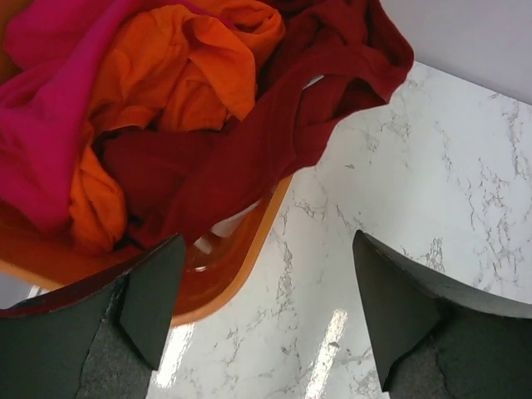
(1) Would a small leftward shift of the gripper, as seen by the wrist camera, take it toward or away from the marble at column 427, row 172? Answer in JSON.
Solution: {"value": "away from"}
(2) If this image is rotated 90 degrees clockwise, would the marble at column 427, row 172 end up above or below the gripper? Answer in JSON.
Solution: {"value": "below"}
